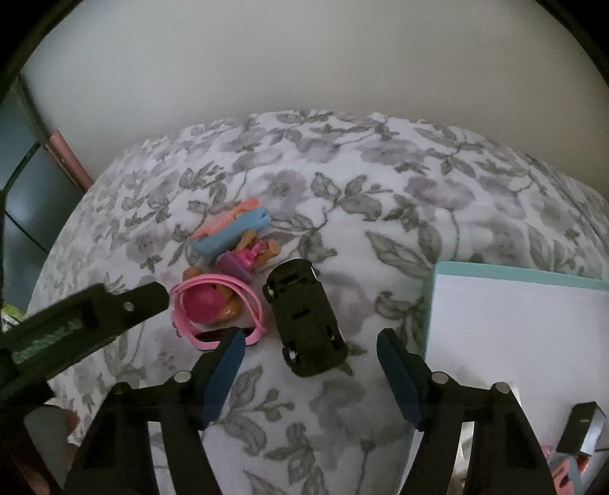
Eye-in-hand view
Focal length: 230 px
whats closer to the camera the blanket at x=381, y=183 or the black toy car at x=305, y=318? Of the blanket at x=381, y=183 and the black toy car at x=305, y=318, the lower depth value goes to the black toy car.
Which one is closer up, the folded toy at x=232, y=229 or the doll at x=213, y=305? Of the folded toy at x=232, y=229 and the doll at x=213, y=305, the camera is closer to the doll.
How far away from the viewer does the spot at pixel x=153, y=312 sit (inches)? The estimated depth of the spot at pixel x=153, y=312 from the camera is 4 in.
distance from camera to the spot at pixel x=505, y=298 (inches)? The camera sees the spot at pixel x=505, y=298 at a depth of 5 in.
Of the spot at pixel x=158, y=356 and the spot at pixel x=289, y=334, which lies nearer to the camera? Out of the spot at pixel x=158, y=356 and the spot at pixel x=289, y=334, closest to the camera is the spot at pixel x=289, y=334.
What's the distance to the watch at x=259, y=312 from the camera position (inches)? The camera depth at the watch at x=259, y=312 is 6 in.
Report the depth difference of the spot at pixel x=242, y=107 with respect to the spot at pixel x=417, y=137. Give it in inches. The spot at pixel x=242, y=107 is farther from the camera than the spot at pixel x=417, y=137 by 5 in.
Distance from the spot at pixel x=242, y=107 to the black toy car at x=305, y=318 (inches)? As the crow flies, the black toy car at x=305, y=318 to the spot at pixel x=242, y=107 is 17 in.
